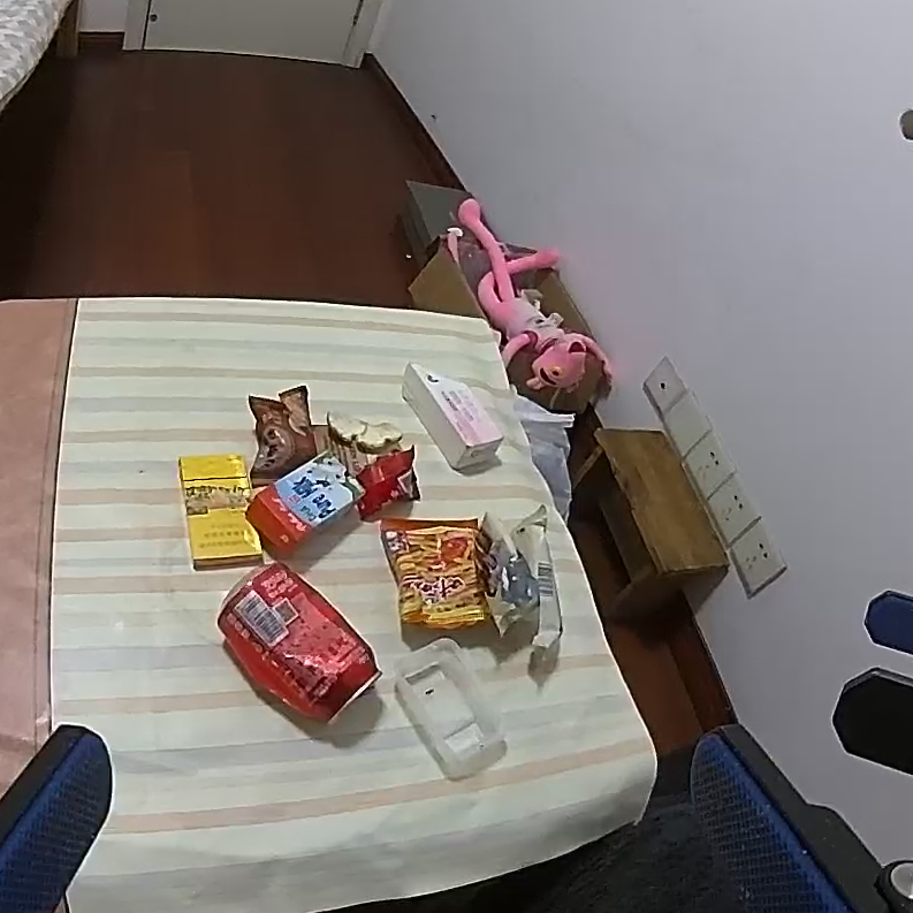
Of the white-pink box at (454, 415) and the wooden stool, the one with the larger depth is the wooden stool.
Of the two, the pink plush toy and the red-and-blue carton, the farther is the pink plush toy.
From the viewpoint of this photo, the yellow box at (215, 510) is twenty-two inches away.
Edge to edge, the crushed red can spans four inches.
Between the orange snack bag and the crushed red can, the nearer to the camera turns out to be the crushed red can.
